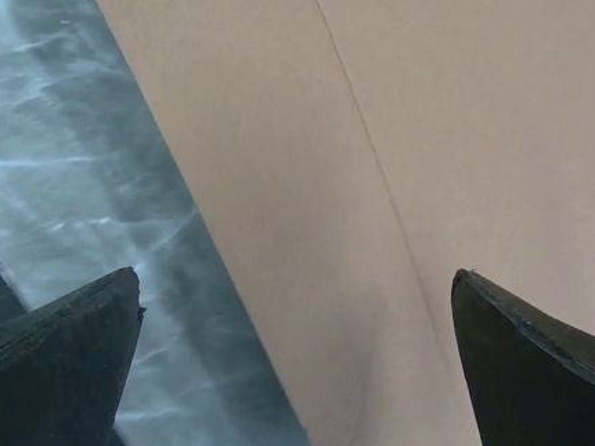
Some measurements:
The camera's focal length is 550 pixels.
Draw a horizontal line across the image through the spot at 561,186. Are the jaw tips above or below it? Below
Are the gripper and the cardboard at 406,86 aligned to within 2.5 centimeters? Nope
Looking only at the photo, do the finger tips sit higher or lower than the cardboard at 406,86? Lower
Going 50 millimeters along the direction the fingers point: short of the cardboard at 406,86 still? Yep
